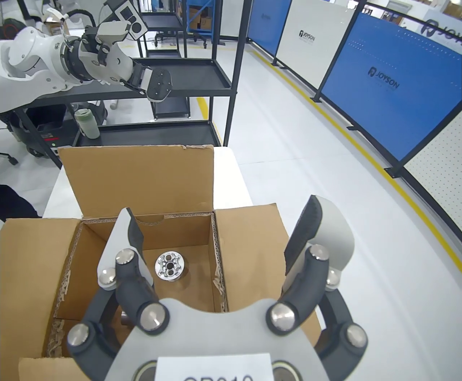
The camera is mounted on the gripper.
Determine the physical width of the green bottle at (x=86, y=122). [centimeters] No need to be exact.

Probably around 9 cm.

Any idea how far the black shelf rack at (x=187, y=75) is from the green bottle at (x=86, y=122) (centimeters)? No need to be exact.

Approximately 58 cm.

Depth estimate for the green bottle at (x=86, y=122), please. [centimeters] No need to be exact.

Estimated at 86 cm.

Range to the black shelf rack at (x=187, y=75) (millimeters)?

739 mm from the camera.

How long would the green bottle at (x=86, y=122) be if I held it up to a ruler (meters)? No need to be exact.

around 0.16 m

